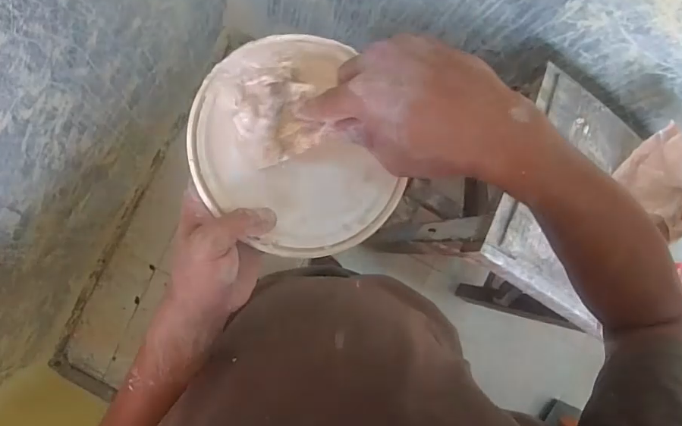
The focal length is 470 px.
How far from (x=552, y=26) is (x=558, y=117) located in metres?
0.20

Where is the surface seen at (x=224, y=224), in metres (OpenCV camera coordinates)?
(-0.081, 0.008, 0.321)

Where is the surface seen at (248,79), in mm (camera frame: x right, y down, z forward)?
(-71, -107, 355)

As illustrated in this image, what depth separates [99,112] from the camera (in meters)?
0.77

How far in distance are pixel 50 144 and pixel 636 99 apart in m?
1.16

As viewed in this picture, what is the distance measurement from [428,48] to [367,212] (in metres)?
0.15

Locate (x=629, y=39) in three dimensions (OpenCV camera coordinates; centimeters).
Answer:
(55.4, -31.1, 70.2)

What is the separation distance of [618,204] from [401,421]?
0.19 metres

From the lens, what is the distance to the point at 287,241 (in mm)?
357

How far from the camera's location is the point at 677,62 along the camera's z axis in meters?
0.68

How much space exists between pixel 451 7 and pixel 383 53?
0.75 metres

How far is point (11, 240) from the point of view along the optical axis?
655mm

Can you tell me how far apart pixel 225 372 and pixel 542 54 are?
2.998 feet

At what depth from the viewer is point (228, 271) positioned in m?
0.33

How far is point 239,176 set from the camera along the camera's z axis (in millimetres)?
355

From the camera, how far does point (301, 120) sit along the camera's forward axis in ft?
1.12

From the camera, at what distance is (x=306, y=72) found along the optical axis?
365 mm

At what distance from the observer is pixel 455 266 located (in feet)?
5.27
